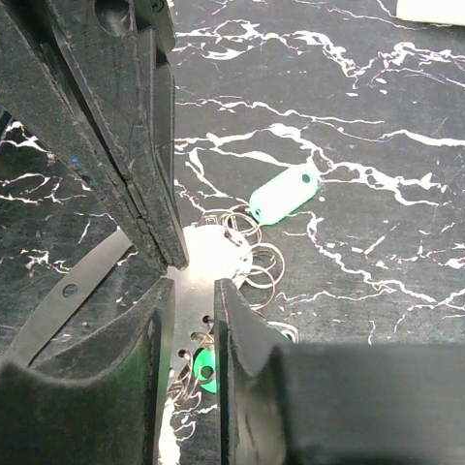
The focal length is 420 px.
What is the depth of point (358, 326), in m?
0.214
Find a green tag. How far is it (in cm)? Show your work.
Location: (291, 188)
Endpoints: (275, 178), (295, 208)
Span in pixels = √((295 − 275)² + (208 − 178)²) = 36 px
True span ≈ 2.2 cm
Distance = focal length × true span / span in pixels = 420 × 2.2 / 36 = 25.7 cm
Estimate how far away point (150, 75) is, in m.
0.123
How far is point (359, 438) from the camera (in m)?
0.030
